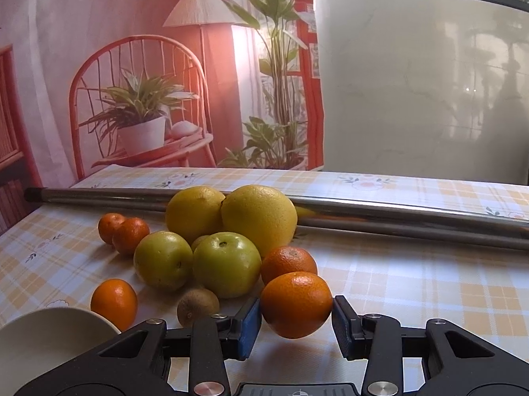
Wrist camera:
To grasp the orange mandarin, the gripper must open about 1.3 inches.
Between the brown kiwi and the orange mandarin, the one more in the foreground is the orange mandarin.
